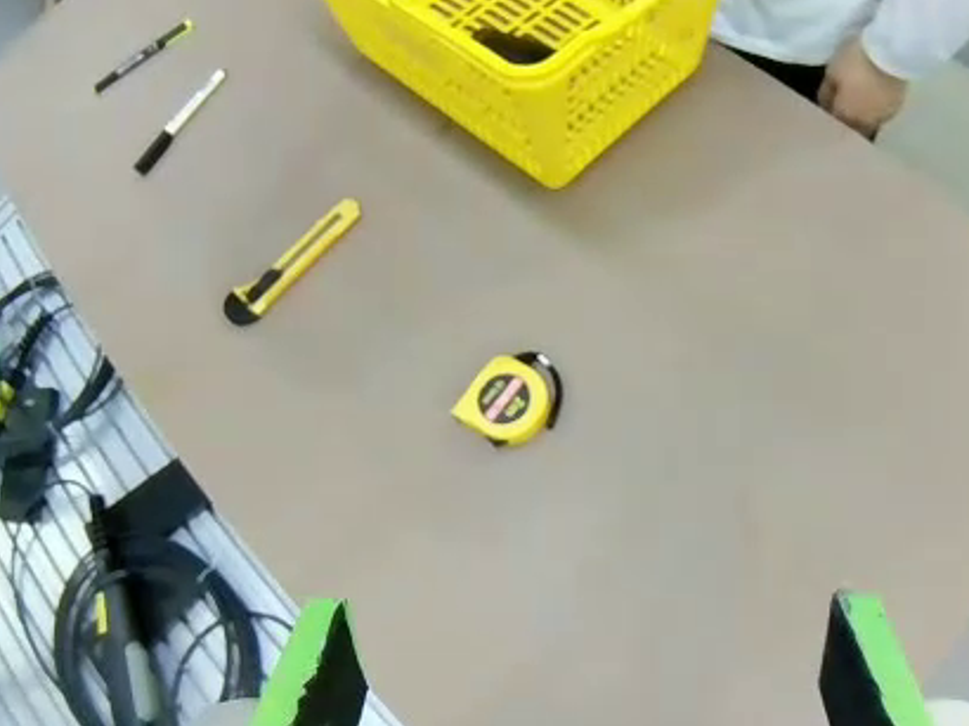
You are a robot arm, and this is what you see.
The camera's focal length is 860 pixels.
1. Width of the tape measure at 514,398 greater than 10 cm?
No.
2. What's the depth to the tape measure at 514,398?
24.1 in.
